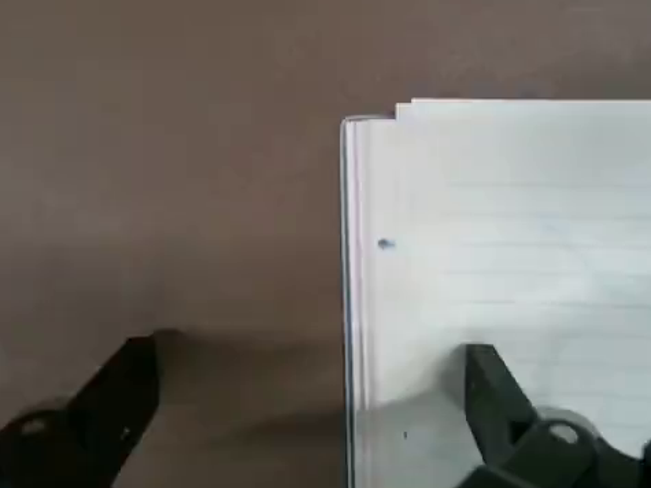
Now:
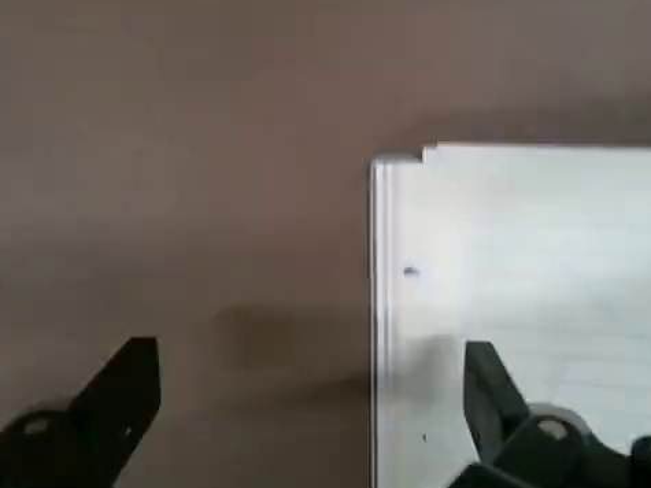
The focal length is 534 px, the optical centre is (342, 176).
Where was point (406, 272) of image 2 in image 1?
[380, 244]
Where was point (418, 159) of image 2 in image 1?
[391, 117]
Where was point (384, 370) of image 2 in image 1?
[360, 351]
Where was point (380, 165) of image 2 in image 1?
[350, 125]
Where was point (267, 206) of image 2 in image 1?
[223, 177]
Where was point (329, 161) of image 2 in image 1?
[291, 125]
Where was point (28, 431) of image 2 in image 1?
on the gripper
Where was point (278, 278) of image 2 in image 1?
[238, 259]
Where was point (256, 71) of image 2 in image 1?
[208, 28]
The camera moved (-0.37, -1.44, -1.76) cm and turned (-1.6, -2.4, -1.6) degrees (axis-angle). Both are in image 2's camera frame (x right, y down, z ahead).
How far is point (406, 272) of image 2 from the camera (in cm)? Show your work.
Same point in image 1: (380, 244)
Lens distortion: small
Corrected for the turn = (380, 244) rotated by (1.6, 2.4, 1.6) degrees = (401, 230)
Disparity in y = 230 - 272 = -42 px
Pixels from centre = 230 - 176 = 54 px
Depth = (focal length * move down - pixels from centre * move ahead) / disparity = (534 * (-1.44) - 54 * (-1.76)) / (-42) = (-768.96 - (-95.04)) / (-42) = -673.92 / (-42) = 16.0 cm
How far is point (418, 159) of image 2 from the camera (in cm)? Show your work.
Same point in image 1: (391, 117)
Lens distortion: small
Corrected for the turn = (391, 117) rotated by (1.6, 2.4, 1.6) degrees = (416, 103)
Disparity in y = 103 - 159 = -56 px
Pixels from centre = 103 - 176 = -73 px
Depth = (focal length * move down - pixels from centre * move ahead) / disparity = (534 * (-1.44) - (-73) * (-1.76)) / (-56) = (-768.96 - 128.48) / (-56) = -897.44 / (-56) = 16.0 cm
